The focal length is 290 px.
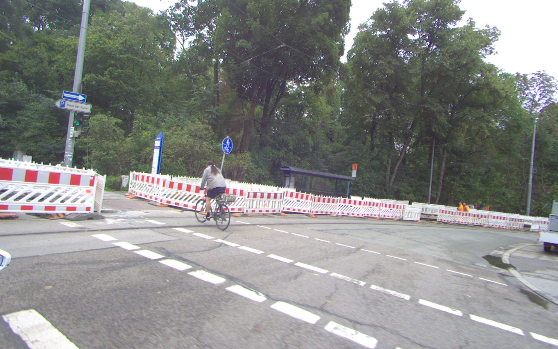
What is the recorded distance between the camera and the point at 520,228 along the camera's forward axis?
2550 centimetres

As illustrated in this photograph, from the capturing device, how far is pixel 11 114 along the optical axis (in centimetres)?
2209

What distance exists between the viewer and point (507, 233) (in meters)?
20.7

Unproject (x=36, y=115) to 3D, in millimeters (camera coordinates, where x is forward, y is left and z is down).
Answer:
(21951, 18633, -4945)

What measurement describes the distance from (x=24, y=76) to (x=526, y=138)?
54.8m

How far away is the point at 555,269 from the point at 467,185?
27.6 meters

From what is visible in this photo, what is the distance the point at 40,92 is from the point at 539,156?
182 ft

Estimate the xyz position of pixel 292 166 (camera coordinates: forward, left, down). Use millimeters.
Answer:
(24120, -1000, -1312)

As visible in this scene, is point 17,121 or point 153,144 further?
point 17,121

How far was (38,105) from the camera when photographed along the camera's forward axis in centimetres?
2295

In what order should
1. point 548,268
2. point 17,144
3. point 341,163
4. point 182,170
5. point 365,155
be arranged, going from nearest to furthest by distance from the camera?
1. point 548,268
2. point 182,170
3. point 17,144
4. point 341,163
5. point 365,155

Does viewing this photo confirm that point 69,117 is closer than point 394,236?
No

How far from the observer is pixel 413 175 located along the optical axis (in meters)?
35.6

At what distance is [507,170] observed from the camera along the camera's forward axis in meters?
35.5

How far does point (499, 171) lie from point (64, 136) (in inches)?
1827

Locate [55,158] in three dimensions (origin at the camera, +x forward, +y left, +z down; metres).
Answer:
(21.92, 17.14, -1.72)

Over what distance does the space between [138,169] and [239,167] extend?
687 cm

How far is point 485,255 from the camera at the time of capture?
35.2 feet

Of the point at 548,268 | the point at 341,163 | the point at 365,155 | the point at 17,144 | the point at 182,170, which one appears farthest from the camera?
the point at 365,155

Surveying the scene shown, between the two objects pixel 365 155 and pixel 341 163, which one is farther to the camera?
pixel 365 155

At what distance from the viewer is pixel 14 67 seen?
24808 mm

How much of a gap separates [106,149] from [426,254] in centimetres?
1623

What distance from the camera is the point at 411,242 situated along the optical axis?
10767 millimetres
